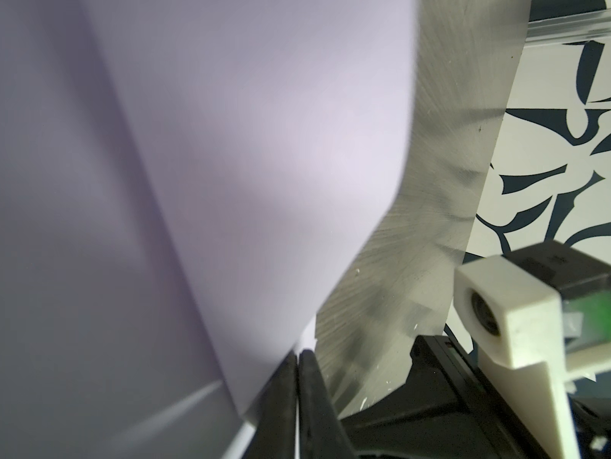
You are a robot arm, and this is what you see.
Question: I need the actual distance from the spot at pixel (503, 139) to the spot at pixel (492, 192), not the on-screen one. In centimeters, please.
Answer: approx 11.5 centimeters

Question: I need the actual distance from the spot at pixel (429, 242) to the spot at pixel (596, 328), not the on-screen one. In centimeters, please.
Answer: approx 16.5 centimeters

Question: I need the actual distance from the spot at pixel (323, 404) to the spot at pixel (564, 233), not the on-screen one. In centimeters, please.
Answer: approx 72.4 centimeters

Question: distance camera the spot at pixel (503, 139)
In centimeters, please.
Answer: About 60.7 centimeters.

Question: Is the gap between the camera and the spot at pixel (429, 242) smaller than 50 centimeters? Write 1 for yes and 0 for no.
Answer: 1

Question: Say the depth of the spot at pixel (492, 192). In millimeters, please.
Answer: It's about 623 millimeters away.

